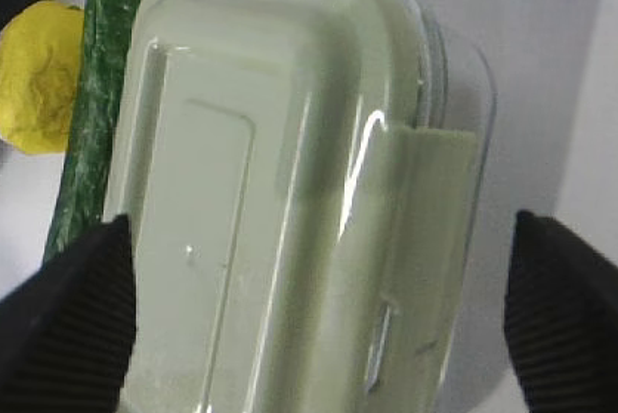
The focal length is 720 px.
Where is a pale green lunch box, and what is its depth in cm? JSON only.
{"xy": [299, 145], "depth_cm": 14.3}
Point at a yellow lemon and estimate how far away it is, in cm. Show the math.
Pixel: (36, 61)
Edges: (20, 150), (46, 1)
Apparent size = √((46 - 20)² + (150 - 1)²) = 151 px
Actual size ≈ 6.6 cm
Distance = focal length · actual size / apparent size = 720 · 6.6 / 151 = 31.5 cm
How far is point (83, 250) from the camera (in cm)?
10.2
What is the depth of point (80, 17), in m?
0.314
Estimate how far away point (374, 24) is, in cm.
13.8
